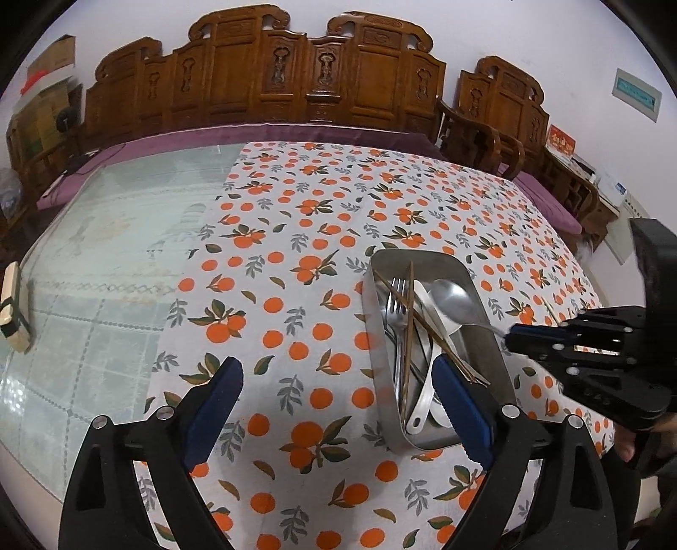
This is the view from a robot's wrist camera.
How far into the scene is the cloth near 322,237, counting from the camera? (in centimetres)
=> I'd say 36.4 cm.
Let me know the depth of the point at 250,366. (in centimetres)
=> Looks like 23.7 cm.
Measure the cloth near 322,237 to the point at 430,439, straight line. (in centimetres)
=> My estimate is 28.9 cm.
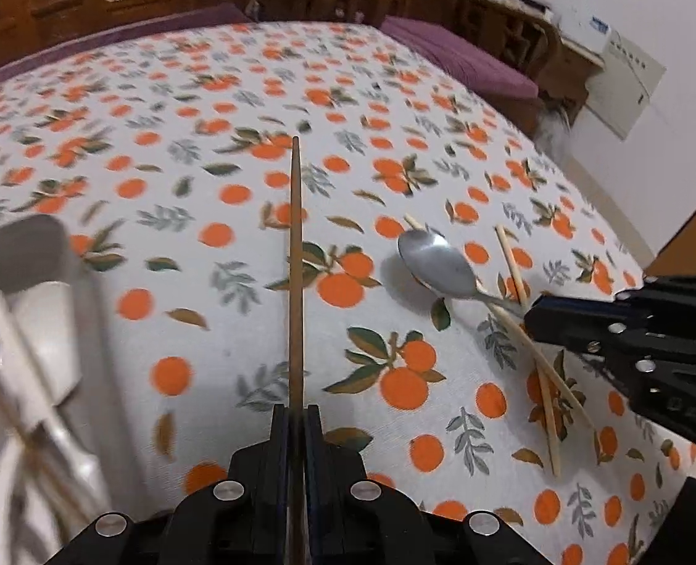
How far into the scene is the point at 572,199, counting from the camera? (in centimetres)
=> I'd say 37.6 cm.
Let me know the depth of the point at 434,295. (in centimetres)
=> Looks like 23.7 cm.
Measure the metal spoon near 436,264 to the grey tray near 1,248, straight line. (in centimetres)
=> My estimate is 23.6 cm.
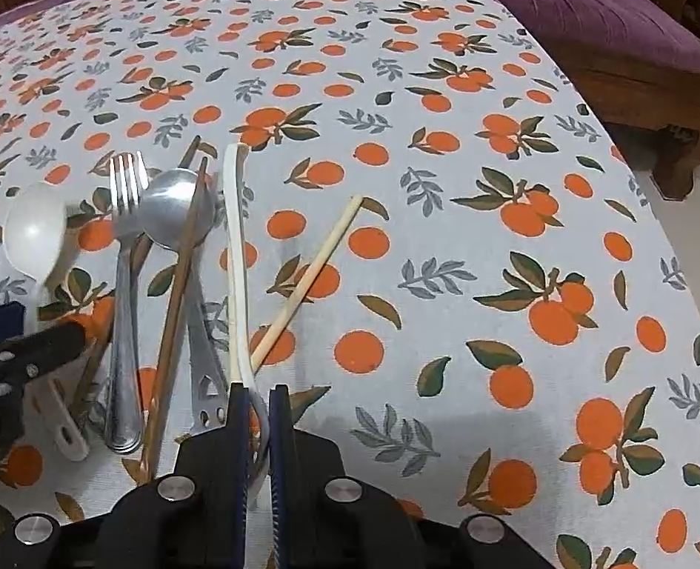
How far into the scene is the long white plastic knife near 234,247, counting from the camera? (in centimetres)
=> I'd say 22.9 cm.
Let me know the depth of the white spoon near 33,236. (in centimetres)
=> Looks like 22.3 cm.
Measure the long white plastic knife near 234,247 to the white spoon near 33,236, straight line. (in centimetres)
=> My estimate is 12.7 cm.
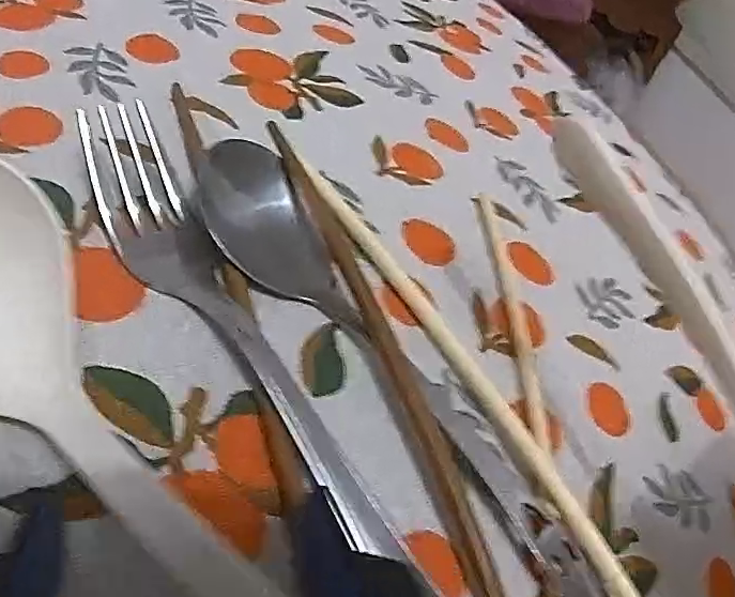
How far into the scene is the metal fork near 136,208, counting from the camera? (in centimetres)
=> I'd say 17.6 cm.
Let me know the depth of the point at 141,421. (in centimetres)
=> Looks like 13.8 cm.
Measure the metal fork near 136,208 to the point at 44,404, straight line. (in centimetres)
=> My estimate is 6.9 cm.
